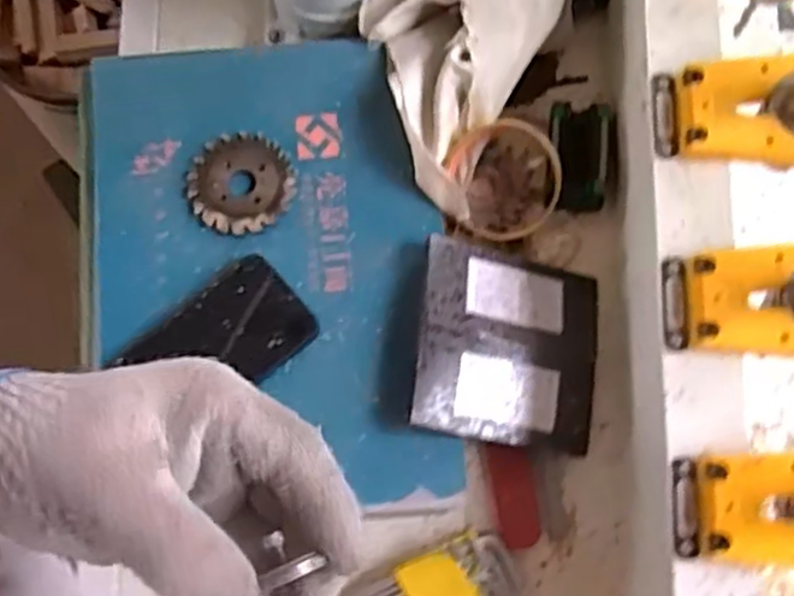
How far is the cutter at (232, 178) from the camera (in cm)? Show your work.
Edges: (184, 185), (294, 184)
Physical size parallel to the image plane ≈ 7.9 cm
Size in pixels = sqrt((294 - 184)^2 + (185 - 184)^2) = 110 px
Focal length ≈ 830 px
Depth = focal length * physical size / size in pixels = 830 * 7.9 / 110 = 59.6 cm
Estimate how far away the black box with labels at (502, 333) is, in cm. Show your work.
Edges: (502, 253), (502, 444)
Physical size parallel to the image plane ≈ 13.4 cm
Size in pixels = 444 - 253 = 191 px
Depth = focal length * physical size / size in pixels = 830 * 13.4 / 191 = 58.2 cm
